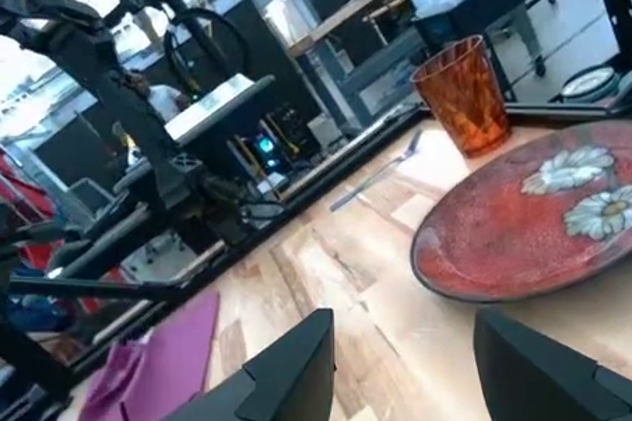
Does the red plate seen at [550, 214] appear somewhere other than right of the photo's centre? no
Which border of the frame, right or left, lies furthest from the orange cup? left
